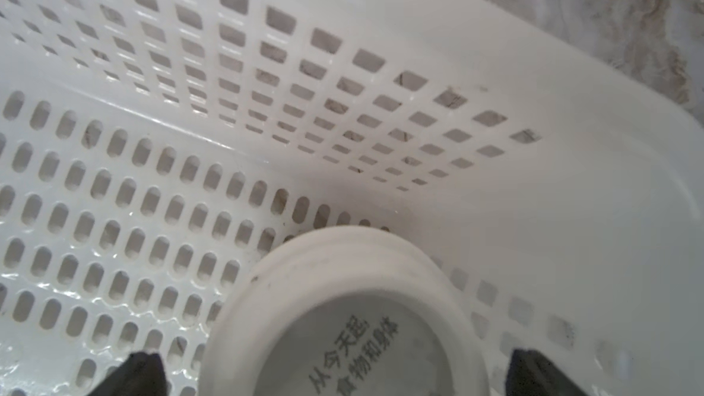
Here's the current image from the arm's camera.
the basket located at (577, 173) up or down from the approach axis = Up.
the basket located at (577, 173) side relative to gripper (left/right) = Right.
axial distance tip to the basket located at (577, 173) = 0.8in.
